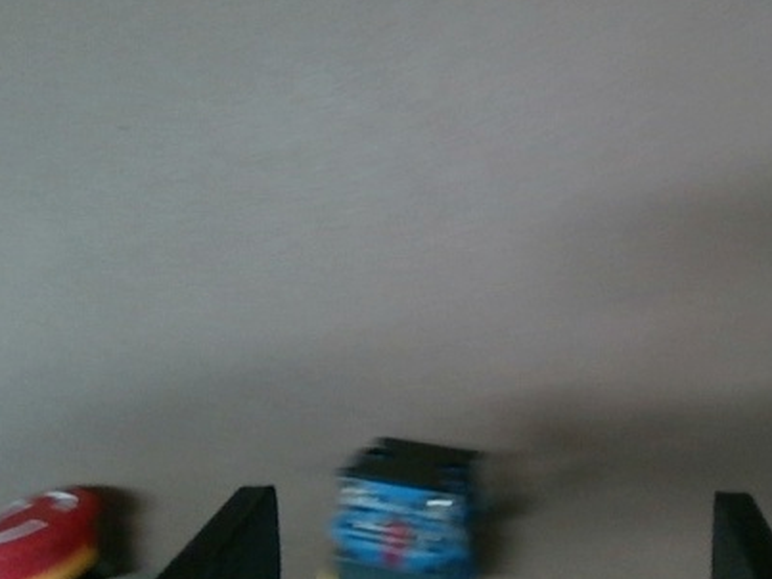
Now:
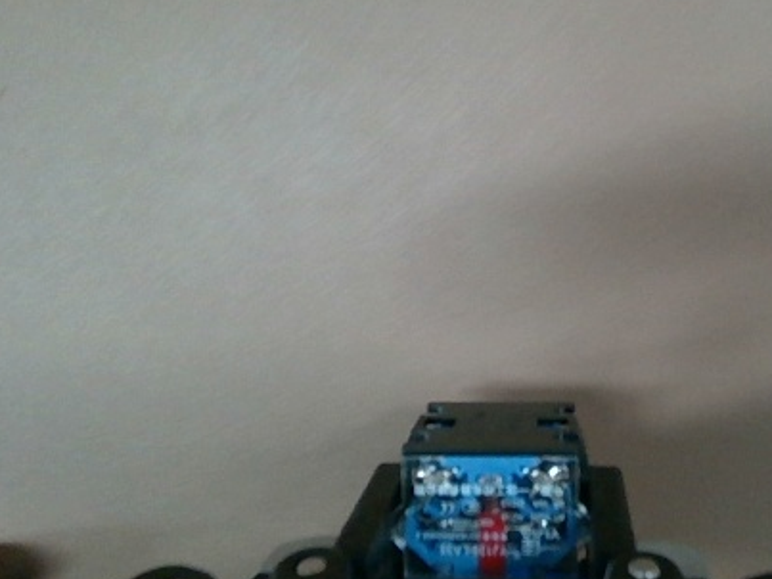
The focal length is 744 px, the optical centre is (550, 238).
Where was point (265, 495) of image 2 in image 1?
[312, 462]
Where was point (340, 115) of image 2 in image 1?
[384, 159]
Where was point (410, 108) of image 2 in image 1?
[441, 155]
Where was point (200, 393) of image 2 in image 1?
[264, 377]
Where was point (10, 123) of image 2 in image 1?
[126, 153]
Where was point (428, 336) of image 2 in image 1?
[448, 341]
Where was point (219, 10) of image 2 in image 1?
[292, 70]
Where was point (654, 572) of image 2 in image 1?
on the gripper
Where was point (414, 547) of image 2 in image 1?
moved
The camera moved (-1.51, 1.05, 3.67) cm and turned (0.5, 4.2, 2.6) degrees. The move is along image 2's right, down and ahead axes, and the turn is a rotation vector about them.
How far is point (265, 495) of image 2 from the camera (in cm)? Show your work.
Same point in image 1: (312, 462)
Lens distortion: small
With the camera's turn undone = (312, 462) rotated by (-0.5, -4.2, -2.6) degrees = (261, 487)
Shift in y = 487 − 495 = -8 px, too small to triangulate
Depth by eye ≈ 18.6 cm
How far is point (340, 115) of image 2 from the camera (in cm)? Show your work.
Same point in image 1: (384, 159)
Lens distortion: small
With the camera's turn undone = (384, 159) rotated by (-0.5, -4.2, -2.6) degrees = (323, 173)
Shift in y = 173 − 115 = 58 px
Pixels from centre = 173 − 238 = -65 px
Depth = (focal length × move down − pixels from centre × move ahead) ÷ shift = (744 × 1.05 − (-65) × 3.67) ÷ 58 = (781.2 − (-238.55)) ÷ 58 = 1019.75 ÷ 58 = 17.6 cm
